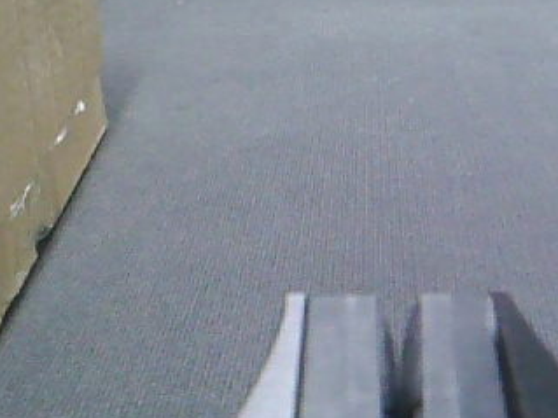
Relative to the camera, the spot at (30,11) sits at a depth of 41 cm.
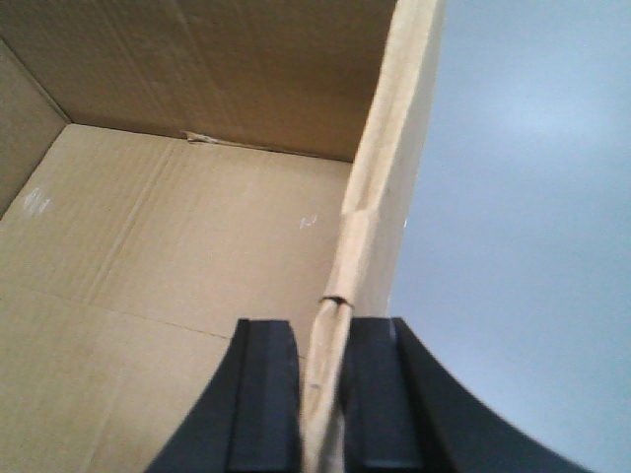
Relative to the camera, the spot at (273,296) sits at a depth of 31 cm.
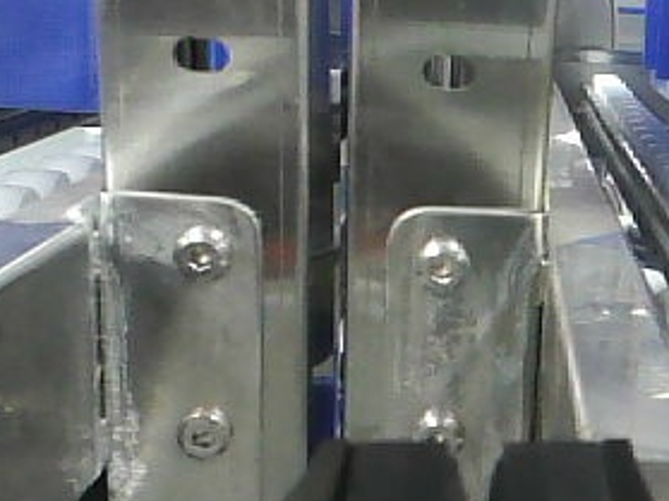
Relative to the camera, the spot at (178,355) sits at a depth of 30 cm.
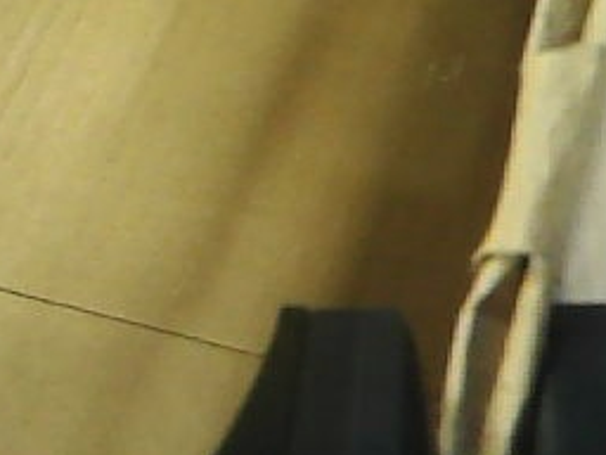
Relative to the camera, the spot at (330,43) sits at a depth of 35 cm.
